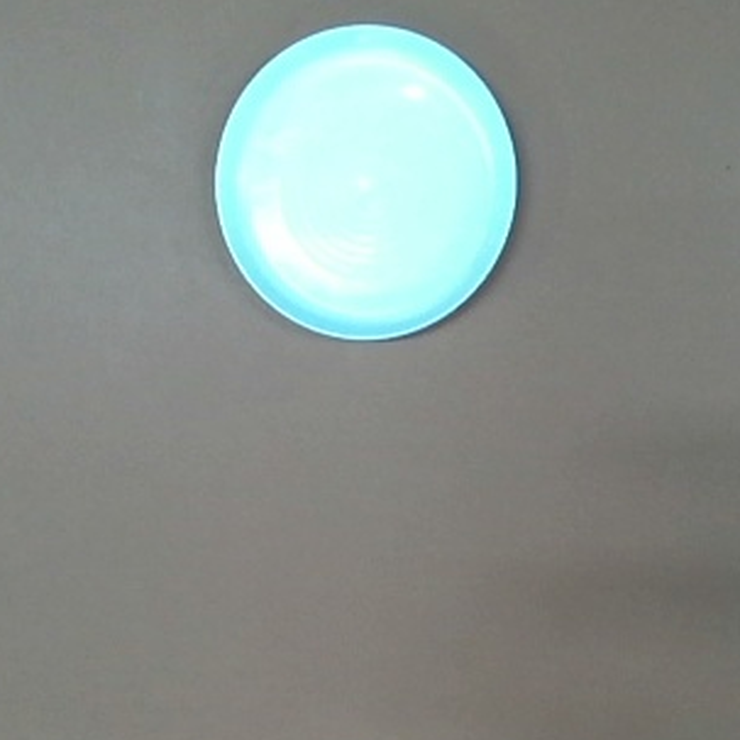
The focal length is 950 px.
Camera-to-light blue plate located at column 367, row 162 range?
around 0.588 m
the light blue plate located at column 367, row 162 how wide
around 0.186 m
